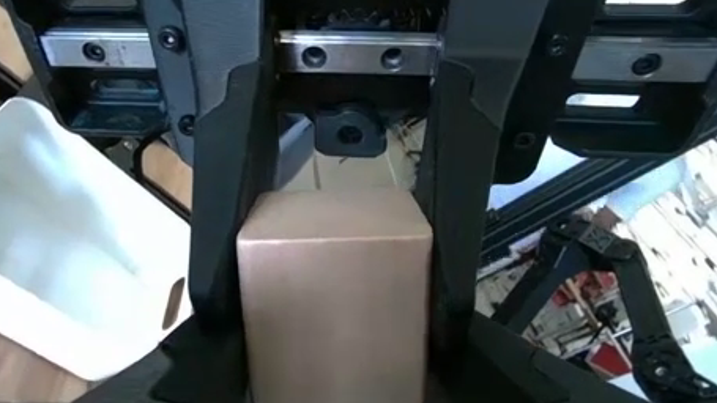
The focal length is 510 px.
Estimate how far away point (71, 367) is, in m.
0.38
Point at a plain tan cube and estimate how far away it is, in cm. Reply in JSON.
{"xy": [331, 246], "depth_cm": 8.4}
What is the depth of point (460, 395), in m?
0.08
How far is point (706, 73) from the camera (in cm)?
11.8
